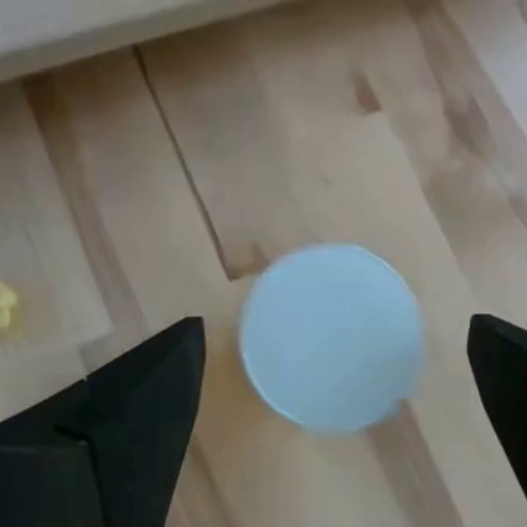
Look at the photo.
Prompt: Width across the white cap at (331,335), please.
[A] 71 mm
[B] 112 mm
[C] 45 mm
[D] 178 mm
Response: C

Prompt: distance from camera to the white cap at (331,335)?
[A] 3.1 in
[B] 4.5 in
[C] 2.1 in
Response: B

